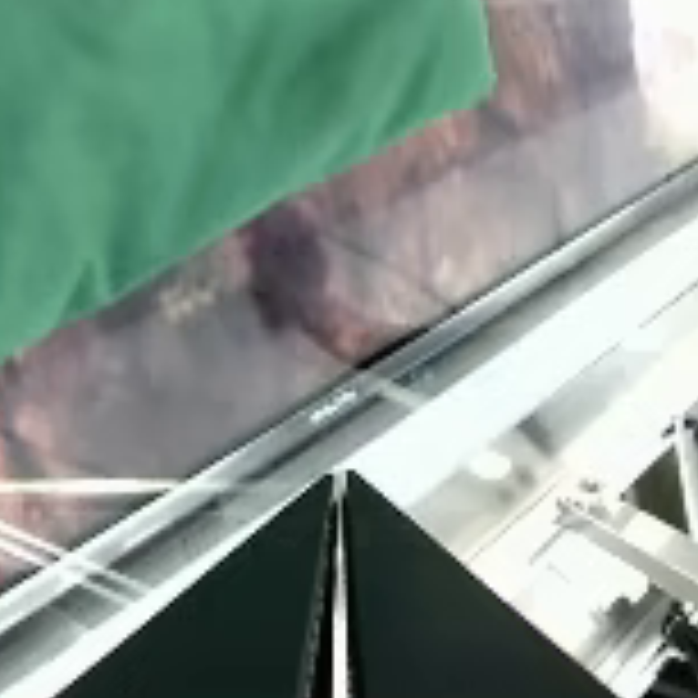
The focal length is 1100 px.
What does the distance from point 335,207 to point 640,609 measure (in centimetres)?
34.8

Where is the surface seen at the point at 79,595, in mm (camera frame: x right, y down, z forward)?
(-103, 94, 417)

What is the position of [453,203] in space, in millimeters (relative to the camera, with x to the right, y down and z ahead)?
(52, -73, 549)

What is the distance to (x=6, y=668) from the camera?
394 millimetres

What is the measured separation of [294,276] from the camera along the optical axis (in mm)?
479

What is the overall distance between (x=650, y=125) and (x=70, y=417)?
1.396ft

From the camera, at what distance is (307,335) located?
19.29 inches

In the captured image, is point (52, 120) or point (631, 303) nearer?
point (52, 120)

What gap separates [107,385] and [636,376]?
1.207 ft

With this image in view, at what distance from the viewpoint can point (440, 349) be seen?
1.815 feet

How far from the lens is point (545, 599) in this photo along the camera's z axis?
0.62 m

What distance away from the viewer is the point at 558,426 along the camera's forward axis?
2.019ft

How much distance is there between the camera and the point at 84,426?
0.41 metres

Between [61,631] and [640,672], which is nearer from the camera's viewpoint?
[61,631]

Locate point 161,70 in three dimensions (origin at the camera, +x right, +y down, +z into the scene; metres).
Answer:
(-0.066, -0.098, 0.386)

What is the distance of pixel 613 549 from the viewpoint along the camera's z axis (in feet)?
1.81

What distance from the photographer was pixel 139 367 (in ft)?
1.40

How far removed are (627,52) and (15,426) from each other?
0.43 metres

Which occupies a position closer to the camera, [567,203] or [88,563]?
[88,563]

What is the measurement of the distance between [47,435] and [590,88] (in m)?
0.38

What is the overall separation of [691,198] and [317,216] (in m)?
0.33
